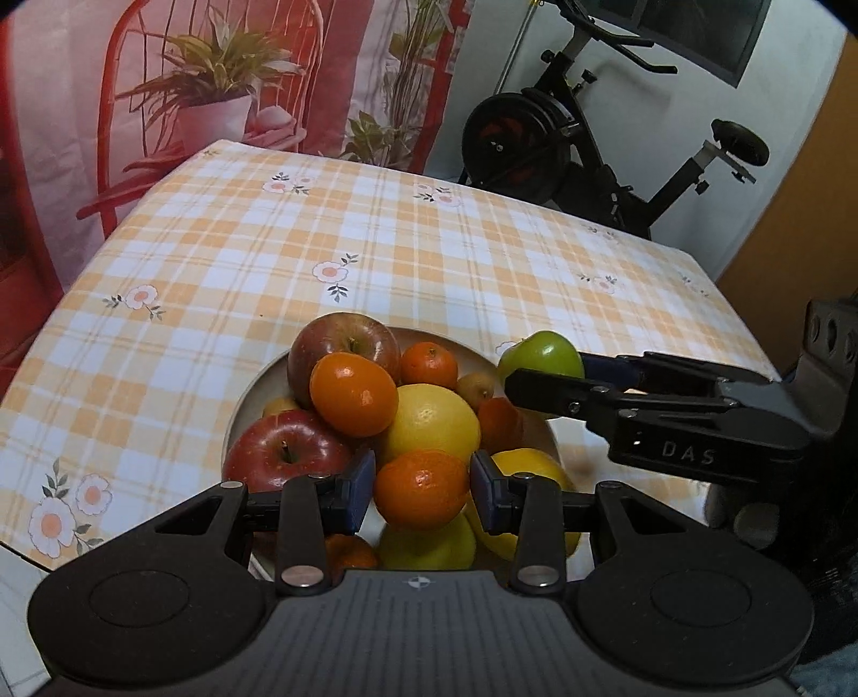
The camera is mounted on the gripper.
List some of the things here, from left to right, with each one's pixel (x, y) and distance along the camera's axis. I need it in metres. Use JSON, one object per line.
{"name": "green potted plant", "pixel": [212, 86], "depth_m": 0.436}
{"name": "round plate", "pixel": [272, 383], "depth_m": 0.225}
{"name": "red apple", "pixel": [276, 449], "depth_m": 0.161}
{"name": "yellow fruit", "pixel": [277, 405], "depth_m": 0.212}
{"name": "red apple", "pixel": [361, 334], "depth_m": 0.217}
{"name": "yellow fruit", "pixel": [427, 416], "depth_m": 0.190}
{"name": "black exercise bike", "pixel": [537, 145], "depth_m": 1.221}
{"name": "green apple", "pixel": [546, 351], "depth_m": 0.192}

